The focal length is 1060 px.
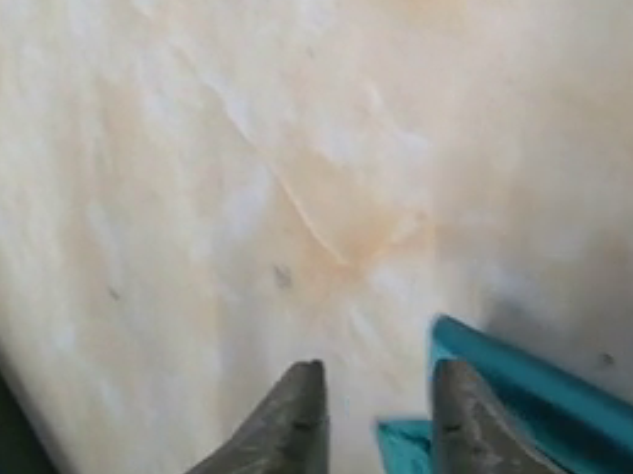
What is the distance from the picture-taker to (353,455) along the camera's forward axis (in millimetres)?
211

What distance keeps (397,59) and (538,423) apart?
61mm

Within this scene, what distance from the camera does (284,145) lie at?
206mm

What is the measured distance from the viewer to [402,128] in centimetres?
17.2

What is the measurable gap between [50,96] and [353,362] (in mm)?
151

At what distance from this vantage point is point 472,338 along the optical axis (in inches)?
6.63

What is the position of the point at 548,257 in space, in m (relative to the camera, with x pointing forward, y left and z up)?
(0.150, -0.034, -0.003)

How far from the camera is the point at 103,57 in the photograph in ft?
0.887

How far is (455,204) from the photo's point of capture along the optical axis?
16.5 centimetres

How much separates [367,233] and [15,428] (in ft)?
0.869

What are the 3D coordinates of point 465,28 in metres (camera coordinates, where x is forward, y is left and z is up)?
(0.153, -0.022, 0.031)

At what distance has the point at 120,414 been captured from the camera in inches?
12.88

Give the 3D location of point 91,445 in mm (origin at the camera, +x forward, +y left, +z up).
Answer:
(358, 73, -69)

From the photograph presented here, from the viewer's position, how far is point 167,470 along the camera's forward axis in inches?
11.94

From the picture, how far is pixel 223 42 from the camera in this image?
216 mm
